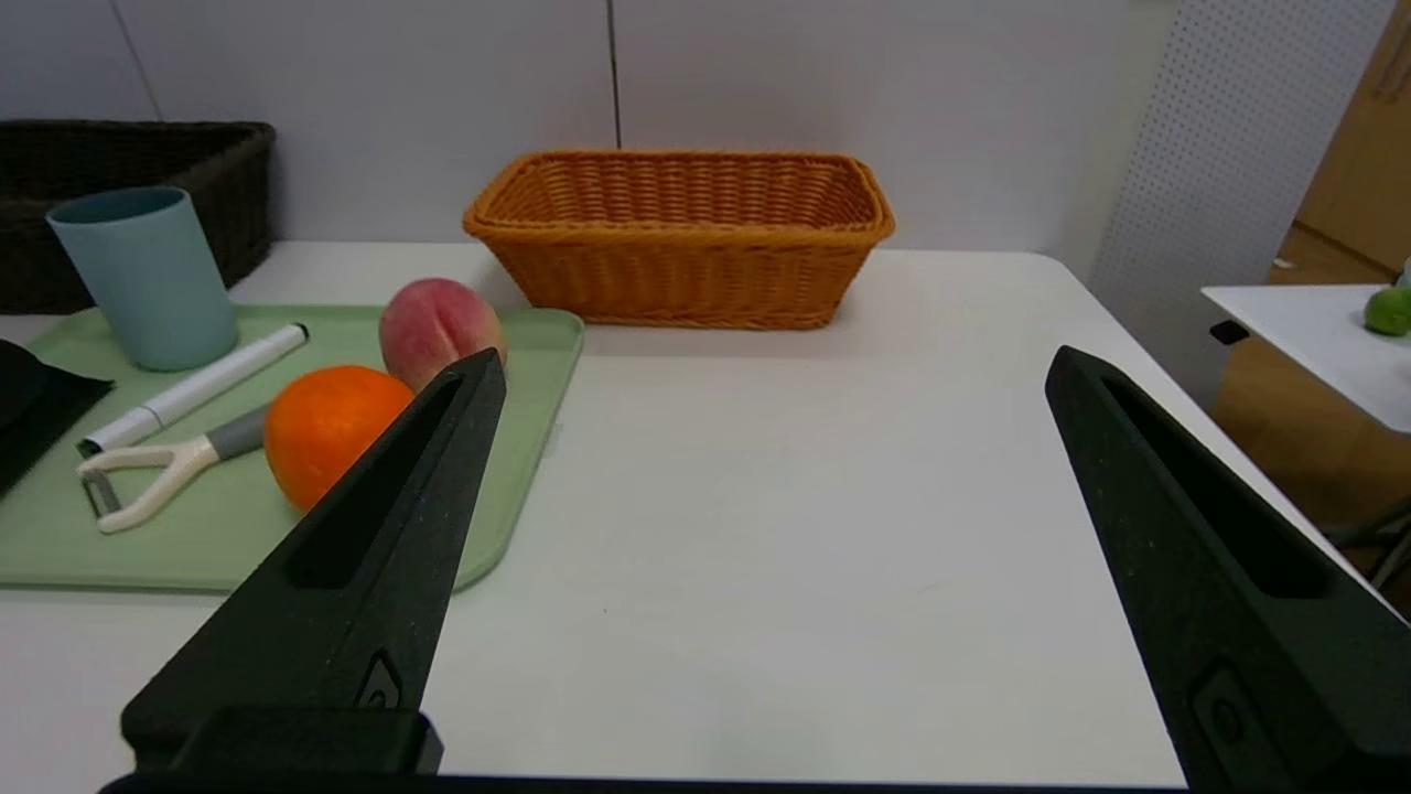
After a 180-degree roll of the camera about its lens axis, is the peach pictured to the left or right of the peeler?
(A) left (B) right
A
Would a person facing the camera see the peeler to the left of the peach?
(A) yes (B) no
B
Looking from the bottom of the picture upward, is the peeler seen later than the peach?
(A) no (B) yes
A
